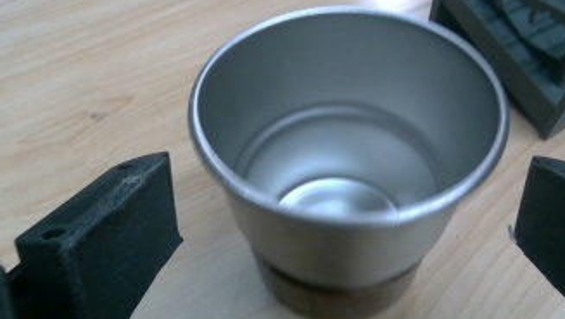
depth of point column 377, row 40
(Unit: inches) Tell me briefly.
4.8 inches from the camera.
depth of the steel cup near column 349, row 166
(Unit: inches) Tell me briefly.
6.2 inches from the camera.
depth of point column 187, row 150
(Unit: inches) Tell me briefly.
7.7 inches from the camera.
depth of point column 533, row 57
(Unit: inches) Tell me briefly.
7.2 inches from the camera.
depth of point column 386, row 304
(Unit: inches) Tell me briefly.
5.3 inches from the camera.
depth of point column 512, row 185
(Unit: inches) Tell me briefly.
6.6 inches from the camera.
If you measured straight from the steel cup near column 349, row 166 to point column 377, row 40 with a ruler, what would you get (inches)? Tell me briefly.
roughly 2.2 inches
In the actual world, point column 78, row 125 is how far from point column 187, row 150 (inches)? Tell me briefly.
I get 2.7 inches.
